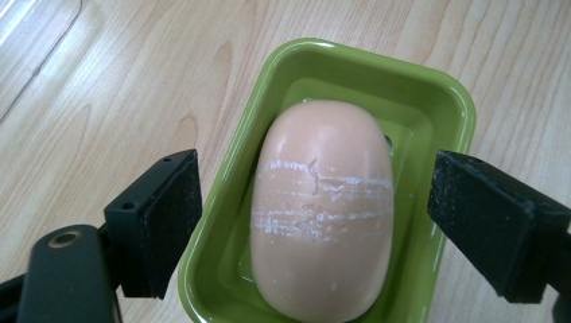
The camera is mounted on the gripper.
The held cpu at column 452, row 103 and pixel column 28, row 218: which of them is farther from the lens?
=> held cpu not visible
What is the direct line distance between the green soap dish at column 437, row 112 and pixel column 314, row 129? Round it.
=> about 6 centimeters
